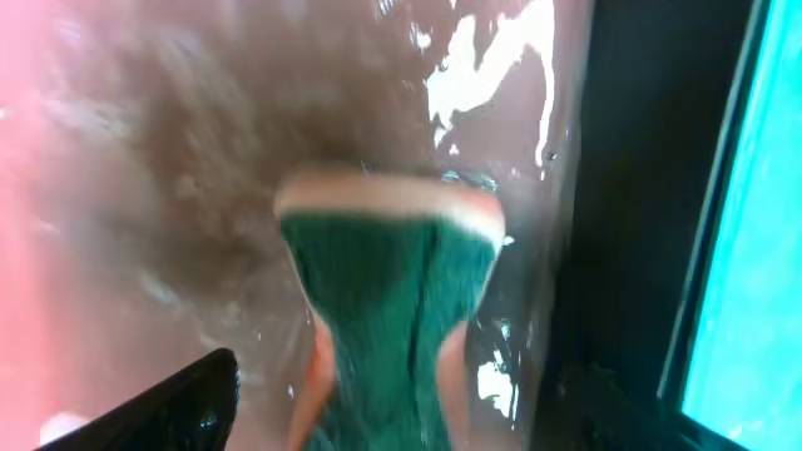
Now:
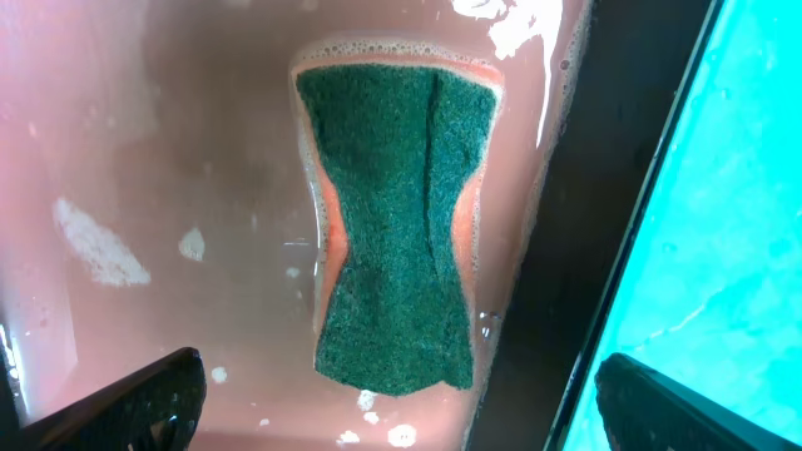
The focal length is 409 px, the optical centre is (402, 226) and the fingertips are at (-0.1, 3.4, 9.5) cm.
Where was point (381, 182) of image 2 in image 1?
[367, 342]
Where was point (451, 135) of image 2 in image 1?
[446, 290]
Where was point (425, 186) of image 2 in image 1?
[413, 339]
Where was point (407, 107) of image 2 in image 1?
[397, 265]
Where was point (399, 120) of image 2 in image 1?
[390, 281]
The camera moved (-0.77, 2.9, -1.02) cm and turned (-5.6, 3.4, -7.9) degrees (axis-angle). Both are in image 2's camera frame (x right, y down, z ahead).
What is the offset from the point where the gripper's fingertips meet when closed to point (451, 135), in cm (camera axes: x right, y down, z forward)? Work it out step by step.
Same point in image 1: (446, 290)
Lens distortion: small
With the camera's turn undone = (446, 290) rotated by (5.6, -3.4, 7.9) degrees = (415, 253)
Disparity in y = 253 - 135 = 118 px
Pixels from centre = 253 - 226 = 27 px
Depth = (focal length * move down - pixels from centre * move ahead) / disparity = (409 * 2.9 - 27 * (-1.02)) / 118 = (1186.1 - (-27.54)) / 118 = 1213.64 / 118 = 10.3 cm
Right of the camera = (x - centre x) * depth / focal length = (451 - 402) * 10.3 / 409 = 1.2 cm
Down from the camera = (y - centre y) * depth / focal length = (135 - 226) * 10.3 / 409 = -2.3 cm
From the fingertips = (right, down, depth) - fingertips = (1.2, -2.3, 10.3) - (-0.1, 3.4, 9.5) = (1.3, -5.7, 0.8) cm
Is that point where the fingertips would close? no
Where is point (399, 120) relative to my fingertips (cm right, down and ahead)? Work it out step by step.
Same point in image 1: (390, 281)
Lens distortion: small
With the camera's turn undone = (390, 281) rotated by (5.6, -3.4, 7.9) degrees = (361, 237)
Disparity in y = 237 - 120 = 117 px
Pixels from centre = 237 - 226 = 11 px
Depth = (focal length * move down - pixels from centre * move ahead) / disparity = (409 * 2.9 - 11 * (-1.02)) / 117 = (1186.1 - (-11.22)) / 117 = 1197.32 / 117 = 10.2 cm
Right of the camera = (x - centre x) * depth / focal length = (399 - 402) * 10.2 / 409 = -0.1 cm
Down from the camera = (y - centre y) * depth / focal length = (120 - 226) * 10.2 / 409 = -2.6 cm
From the fingertips = (right, down, depth) - fingertips = (-0.1, -2.6, 10.2) - (-0.1, 3.4, 9.5) = (0.0, -6.0, 0.7) cm
Is that point where the fingertips would close? no
